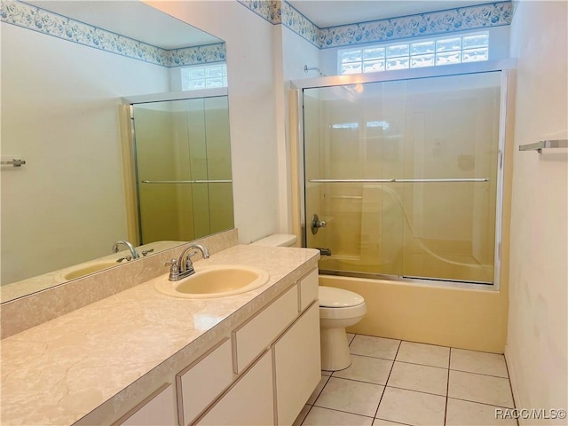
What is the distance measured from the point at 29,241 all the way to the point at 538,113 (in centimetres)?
203

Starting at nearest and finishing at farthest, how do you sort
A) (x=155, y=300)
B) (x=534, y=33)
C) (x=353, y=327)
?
(x=155, y=300), (x=534, y=33), (x=353, y=327)

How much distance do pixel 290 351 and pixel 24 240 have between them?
3.69 ft

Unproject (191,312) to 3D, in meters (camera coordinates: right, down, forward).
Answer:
(-0.31, 0.33, 1.32)

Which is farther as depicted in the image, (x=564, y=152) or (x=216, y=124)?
(x=216, y=124)

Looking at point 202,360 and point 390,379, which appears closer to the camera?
point 202,360

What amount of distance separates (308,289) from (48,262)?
1144 millimetres

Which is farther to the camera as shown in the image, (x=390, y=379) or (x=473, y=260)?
(x=473, y=260)

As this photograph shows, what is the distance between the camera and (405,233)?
3.44 m

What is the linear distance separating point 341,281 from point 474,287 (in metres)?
0.91

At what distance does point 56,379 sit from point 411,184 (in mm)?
2992

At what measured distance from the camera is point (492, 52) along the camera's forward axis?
318 centimetres

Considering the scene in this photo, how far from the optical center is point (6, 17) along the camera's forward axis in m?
1.19

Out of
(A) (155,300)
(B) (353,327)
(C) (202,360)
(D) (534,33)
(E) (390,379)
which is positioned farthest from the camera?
(B) (353,327)

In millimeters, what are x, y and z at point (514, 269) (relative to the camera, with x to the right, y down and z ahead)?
(1348, 330, 2336)

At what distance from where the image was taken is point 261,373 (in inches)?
59.8

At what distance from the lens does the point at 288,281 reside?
1.75 meters

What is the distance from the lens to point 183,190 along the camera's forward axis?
2.05 metres

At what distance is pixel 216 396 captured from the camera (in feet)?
4.09

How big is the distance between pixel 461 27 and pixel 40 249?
3344mm

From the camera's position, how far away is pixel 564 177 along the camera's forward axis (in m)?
1.26

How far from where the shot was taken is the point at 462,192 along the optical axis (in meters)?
3.26

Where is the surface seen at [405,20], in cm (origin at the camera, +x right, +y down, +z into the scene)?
(102, -161, 335)
